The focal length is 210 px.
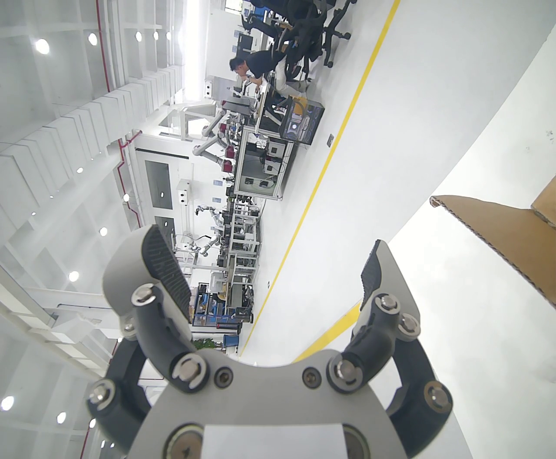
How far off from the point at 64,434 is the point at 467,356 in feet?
32.46

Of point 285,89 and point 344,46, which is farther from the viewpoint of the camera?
point 285,89

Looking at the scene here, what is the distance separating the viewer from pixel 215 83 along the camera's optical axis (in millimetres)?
8280

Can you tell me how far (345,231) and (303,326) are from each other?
4.119 feet

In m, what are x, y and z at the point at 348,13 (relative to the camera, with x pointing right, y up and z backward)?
(0.829, 2.353, -2.061)

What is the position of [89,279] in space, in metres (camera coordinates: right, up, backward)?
(-5.866, -1.532, -6.418)

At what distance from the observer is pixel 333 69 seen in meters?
2.31

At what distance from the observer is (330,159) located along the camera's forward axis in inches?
85.91

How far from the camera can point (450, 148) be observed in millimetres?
968

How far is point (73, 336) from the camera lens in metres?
5.05

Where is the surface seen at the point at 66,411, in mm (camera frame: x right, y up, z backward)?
(-6117, -5343, -5404)

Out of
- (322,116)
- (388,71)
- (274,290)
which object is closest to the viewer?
(388,71)

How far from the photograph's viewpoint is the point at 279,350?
300.7 cm

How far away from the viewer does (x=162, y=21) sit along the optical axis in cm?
673.1

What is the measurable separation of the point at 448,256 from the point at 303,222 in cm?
232.7

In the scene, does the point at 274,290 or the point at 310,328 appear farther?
the point at 274,290

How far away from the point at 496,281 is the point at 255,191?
144.70 inches

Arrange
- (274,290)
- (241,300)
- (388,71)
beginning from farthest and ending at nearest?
(241,300), (274,290), (388,71)

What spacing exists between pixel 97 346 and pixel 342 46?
9.98 metres

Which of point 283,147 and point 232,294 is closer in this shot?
point 283,147

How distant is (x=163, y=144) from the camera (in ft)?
26.51

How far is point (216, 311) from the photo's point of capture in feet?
21.10

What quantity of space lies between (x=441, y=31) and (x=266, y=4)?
5.614ft
